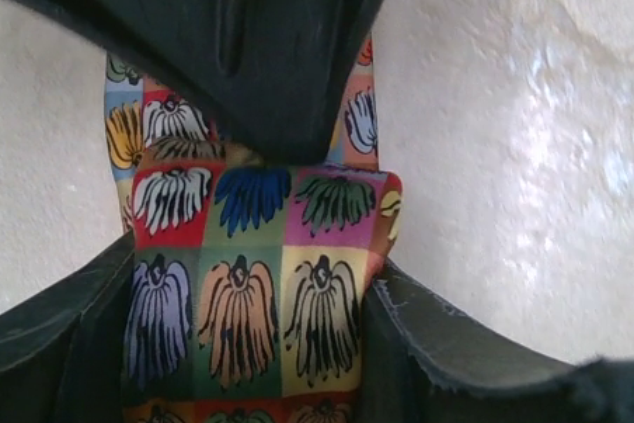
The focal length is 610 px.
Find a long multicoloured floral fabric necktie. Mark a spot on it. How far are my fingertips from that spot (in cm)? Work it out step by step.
Where the fingertips would meet: at (252, 231), depth ≈ 14.8 cm
Long multicoloured floral fabric necktie: at (264, 238), depth ≈ 11.0 cm
Forward = object depth - fingertip depth = 11.0 - 14.8 = -3.8 cm
Right of the fingertips ≈ 0.4 cm
Down from the fingertips ≈ -0.5 cm
Straight-line distance = √(forward² + right² + down²) = √((-3.8)² + 0.4² + (-0.5)²) = 3.9 cm
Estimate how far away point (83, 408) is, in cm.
7.1
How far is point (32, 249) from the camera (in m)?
0.162
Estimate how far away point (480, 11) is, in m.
0.168
